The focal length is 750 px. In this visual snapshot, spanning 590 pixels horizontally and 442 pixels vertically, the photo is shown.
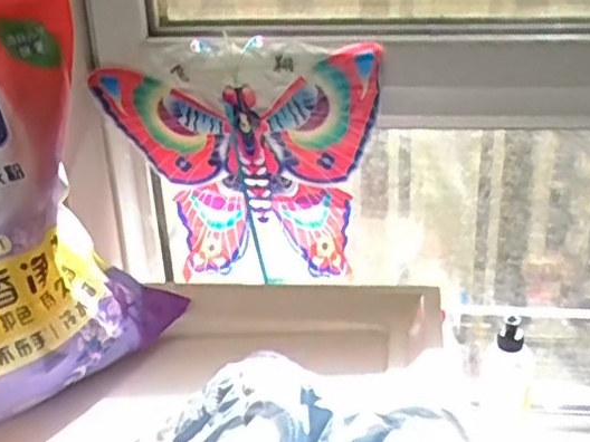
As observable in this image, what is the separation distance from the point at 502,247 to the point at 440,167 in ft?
0.479

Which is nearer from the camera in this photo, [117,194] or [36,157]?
[36,157]

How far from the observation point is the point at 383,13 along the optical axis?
76.2 centimetres

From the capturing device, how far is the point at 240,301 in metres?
0.747

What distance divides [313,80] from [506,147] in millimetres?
244

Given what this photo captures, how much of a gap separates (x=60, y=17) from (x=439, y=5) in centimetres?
38.9

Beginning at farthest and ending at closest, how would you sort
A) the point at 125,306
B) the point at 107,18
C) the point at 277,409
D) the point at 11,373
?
the point at 107,18 → the point at 125,306 → the point at 11,373 → the point at 277,409

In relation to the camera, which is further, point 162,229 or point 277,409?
point 162,229

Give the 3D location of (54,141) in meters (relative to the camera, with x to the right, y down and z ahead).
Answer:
(-0.206, -0.068, 0.654)

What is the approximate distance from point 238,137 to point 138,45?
5.51 inches

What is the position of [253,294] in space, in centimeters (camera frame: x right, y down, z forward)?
(-4.2, 7.3, 75.0)

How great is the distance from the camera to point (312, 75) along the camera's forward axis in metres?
0.760

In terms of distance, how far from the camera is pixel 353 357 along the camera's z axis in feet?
2.267

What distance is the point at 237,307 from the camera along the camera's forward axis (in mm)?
744

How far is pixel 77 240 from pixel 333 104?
0.938 feet

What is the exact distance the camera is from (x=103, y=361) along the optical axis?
2.151 ft

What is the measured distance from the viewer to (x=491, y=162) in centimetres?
86.3

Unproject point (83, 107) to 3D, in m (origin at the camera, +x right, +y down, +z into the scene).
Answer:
(-0.227, -0.122, 0.819)

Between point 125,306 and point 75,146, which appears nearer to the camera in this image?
point 125,306

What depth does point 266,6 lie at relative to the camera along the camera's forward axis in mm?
785

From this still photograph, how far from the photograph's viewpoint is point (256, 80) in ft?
2.560

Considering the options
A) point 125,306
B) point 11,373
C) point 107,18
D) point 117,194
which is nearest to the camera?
point 11,373

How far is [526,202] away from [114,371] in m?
0.512
